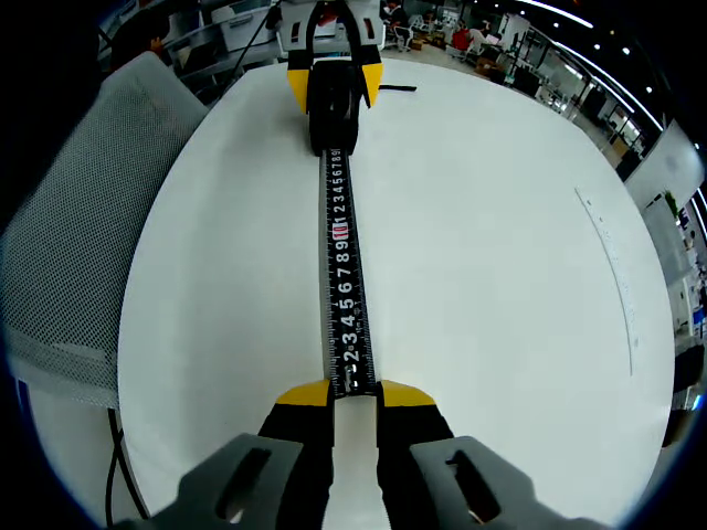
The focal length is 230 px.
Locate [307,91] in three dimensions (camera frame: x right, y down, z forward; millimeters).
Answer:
(-45, -166, 162)

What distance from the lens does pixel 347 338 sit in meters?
0.126

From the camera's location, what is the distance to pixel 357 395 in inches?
4.46

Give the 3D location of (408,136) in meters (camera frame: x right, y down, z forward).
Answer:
(0.057, -0.152, 0.222)

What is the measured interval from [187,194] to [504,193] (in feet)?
1.061

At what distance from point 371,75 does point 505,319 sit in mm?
239

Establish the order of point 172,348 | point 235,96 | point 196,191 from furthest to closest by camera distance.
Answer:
point 235,96 > point 196,191 > point 172,348

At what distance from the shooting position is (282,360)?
0.129m

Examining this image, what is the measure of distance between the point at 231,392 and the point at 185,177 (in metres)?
0.225

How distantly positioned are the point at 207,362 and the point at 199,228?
0.366ft

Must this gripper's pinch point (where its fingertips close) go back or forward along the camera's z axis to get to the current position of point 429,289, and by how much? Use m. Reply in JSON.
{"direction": "forward", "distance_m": 0.026}

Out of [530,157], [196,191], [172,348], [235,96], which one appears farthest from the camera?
[235,96]

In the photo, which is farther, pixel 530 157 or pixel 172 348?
pixel 530 157

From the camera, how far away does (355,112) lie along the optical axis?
0.167 meters

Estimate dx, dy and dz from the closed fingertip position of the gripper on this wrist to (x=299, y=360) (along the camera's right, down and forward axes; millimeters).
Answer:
(-38, -10, 4)

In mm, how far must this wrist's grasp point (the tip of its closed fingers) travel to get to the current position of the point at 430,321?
55

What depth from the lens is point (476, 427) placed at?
0.373 ft

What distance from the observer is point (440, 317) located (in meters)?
0.144

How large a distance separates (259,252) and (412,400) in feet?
0.445

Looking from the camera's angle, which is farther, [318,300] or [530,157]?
[530,157]

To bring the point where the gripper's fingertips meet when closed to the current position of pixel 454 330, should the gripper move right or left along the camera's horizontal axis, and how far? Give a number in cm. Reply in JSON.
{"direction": "right", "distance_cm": 6.0}

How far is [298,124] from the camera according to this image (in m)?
0.226

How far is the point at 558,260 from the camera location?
17.0 centimetres

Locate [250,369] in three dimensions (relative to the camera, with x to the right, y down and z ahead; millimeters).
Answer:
(-66, 59, 124)

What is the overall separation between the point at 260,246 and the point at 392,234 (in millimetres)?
97

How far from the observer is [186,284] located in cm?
14.3

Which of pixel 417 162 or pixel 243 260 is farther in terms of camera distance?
pixel 417 162
